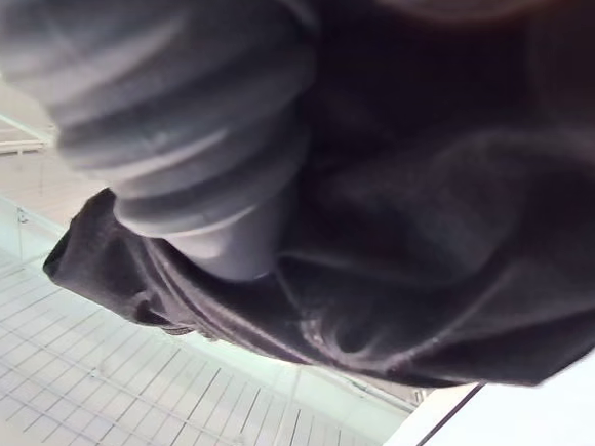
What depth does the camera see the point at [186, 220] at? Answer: 48 millimeters
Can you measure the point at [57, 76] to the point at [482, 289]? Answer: 74 millimeters
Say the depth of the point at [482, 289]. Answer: 60 millimeters
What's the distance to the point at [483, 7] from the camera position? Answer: 53 millimeters
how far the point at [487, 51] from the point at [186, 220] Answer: 59 millimeters
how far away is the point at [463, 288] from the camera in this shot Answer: 62 millimeters
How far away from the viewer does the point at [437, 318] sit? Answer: 60 millimeters
